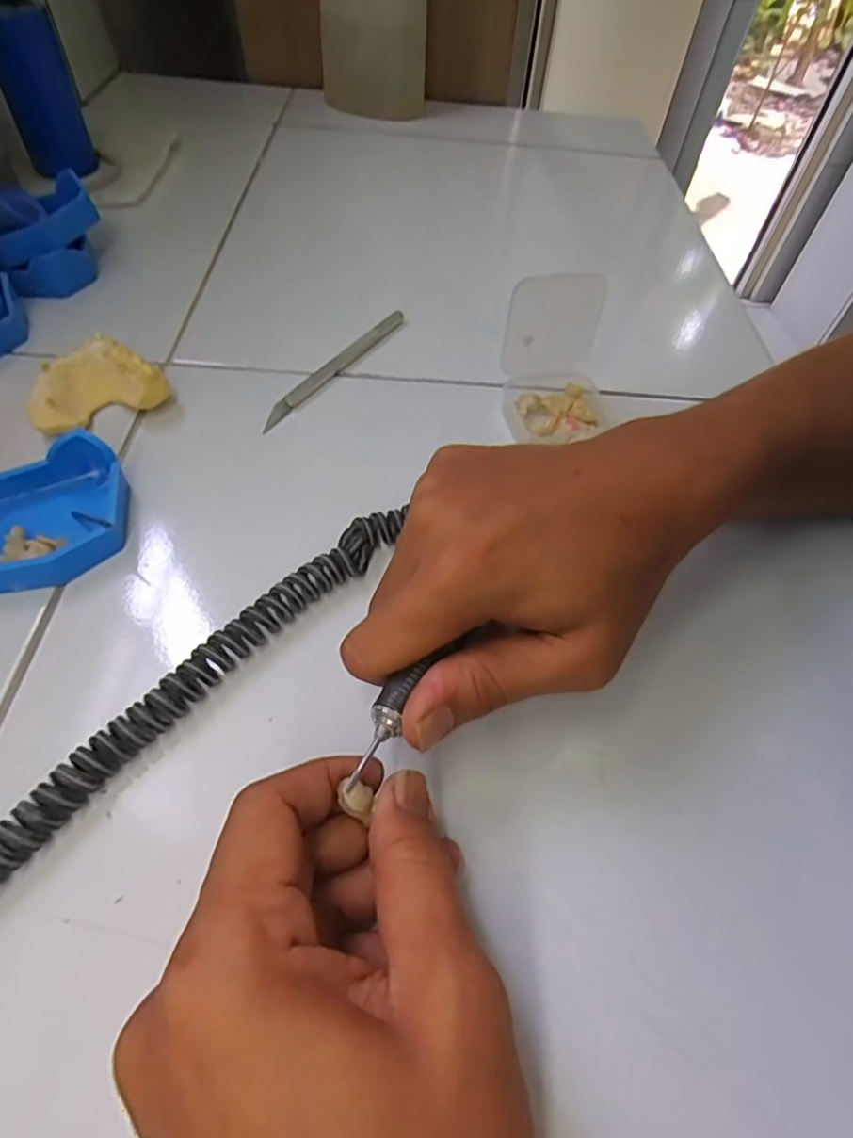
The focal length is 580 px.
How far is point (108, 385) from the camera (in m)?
0.304
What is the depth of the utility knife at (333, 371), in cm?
36.2
